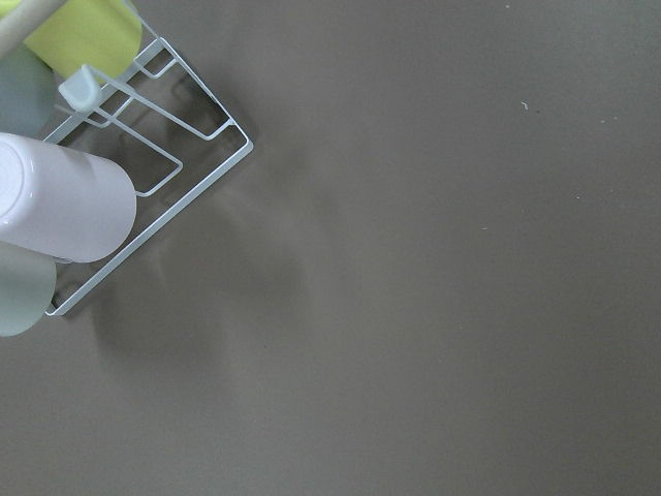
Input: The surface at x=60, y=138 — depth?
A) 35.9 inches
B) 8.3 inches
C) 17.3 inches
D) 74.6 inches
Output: C
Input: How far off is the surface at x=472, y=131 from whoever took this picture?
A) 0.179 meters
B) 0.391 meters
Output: B
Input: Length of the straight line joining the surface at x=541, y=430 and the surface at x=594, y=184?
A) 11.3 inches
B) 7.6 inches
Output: B
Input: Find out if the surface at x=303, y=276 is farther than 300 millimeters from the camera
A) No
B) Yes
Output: B
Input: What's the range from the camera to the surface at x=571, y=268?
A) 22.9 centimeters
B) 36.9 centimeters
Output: B
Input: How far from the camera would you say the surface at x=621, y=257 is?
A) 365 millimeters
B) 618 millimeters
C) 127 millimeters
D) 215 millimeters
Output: A
